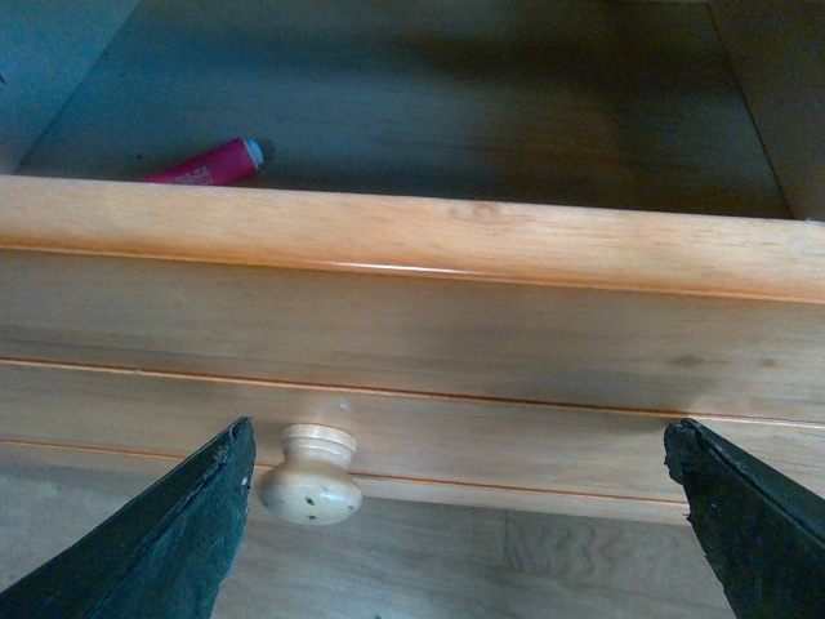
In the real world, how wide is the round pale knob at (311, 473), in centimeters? 1.8cm
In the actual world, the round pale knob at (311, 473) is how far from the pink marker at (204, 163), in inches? 6.7in
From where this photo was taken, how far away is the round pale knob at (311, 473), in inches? 4.1in
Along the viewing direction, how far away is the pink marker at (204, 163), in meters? 0.224m
